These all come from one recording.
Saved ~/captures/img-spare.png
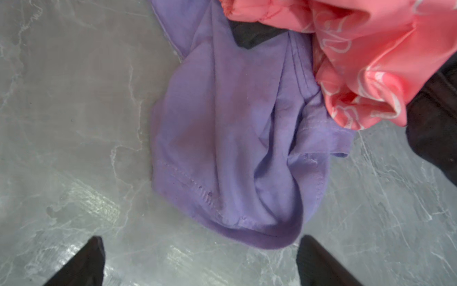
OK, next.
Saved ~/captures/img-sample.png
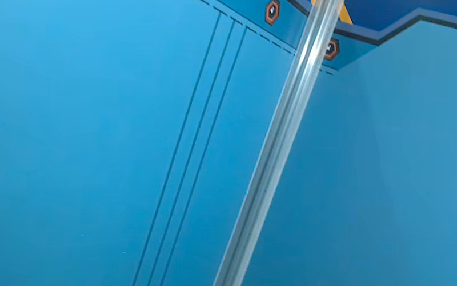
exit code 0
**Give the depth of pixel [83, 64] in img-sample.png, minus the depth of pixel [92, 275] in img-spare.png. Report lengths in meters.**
0.393m.

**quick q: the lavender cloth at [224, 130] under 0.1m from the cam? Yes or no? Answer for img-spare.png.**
No.

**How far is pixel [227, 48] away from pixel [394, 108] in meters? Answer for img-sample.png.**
0.319m.

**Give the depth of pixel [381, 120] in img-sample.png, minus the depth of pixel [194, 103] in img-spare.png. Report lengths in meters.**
0.524m.

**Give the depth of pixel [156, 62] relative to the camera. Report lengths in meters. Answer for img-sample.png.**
0.554m.

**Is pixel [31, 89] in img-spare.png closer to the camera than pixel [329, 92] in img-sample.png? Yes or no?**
Yes.

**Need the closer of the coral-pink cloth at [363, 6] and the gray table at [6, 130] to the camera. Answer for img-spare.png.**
The coral-pink cloth.

